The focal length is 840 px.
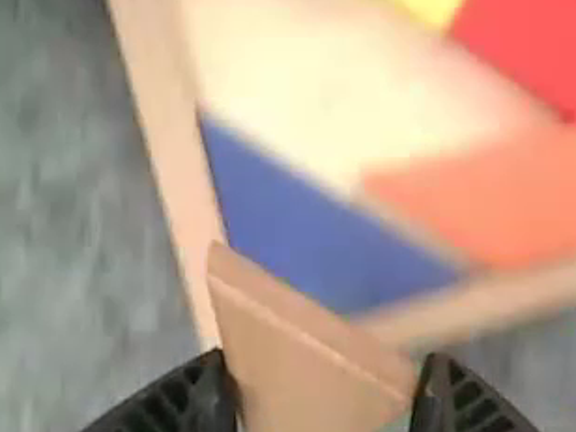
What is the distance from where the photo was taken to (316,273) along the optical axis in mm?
171

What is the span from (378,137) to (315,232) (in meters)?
0.024

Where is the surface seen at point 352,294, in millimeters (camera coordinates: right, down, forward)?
(13, 16, 173)

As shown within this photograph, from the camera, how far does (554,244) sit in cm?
17.9

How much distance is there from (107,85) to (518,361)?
0.109 meters

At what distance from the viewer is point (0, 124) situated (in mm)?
163

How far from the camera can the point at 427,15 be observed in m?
0.166

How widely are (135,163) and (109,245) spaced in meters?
0.018

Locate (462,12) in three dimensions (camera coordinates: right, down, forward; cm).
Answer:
(3.4, -4.0, 16.6)

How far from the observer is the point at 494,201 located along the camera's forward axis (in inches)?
6.88

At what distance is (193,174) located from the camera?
6.45 inches

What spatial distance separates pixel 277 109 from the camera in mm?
170

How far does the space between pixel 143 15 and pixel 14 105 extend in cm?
3.1

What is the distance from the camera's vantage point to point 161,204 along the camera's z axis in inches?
6.76

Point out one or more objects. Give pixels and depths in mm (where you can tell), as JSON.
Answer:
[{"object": "tan triangle", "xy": [300, 386]}, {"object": "square wooden tray", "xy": [148, 43], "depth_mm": 159}]
